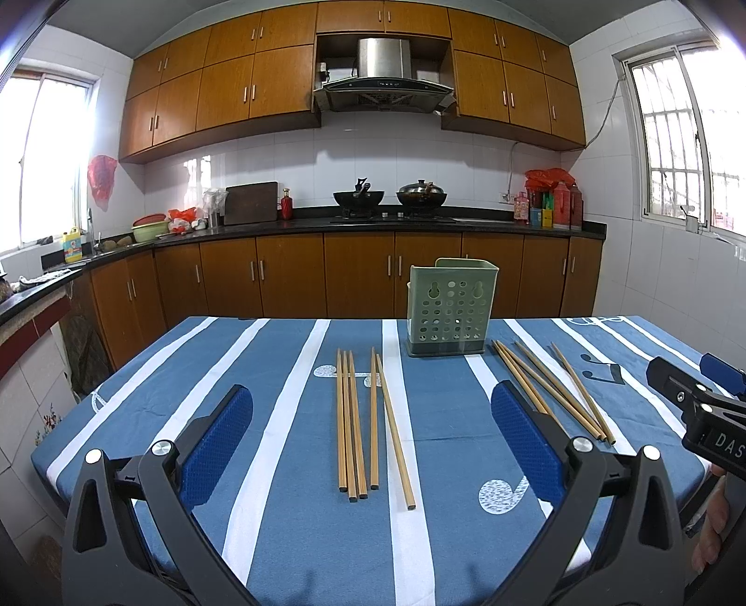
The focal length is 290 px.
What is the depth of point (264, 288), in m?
1.534
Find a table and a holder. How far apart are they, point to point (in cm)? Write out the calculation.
Table: at (140, 373), depth: about 34.3 cm
Holder: at (450, 307), depth: about 41.2 cm
Difference across the image: about 50.1 cm
Depth difference = 41.2 - 34.3 = 6.9 cm
Total distance = sqrt(difference across the image^2 + depth difference^2) = sqrt(50.1^2 + 6.9^2) = 50.6 cm
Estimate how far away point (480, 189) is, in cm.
195.1
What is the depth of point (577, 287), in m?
1.628
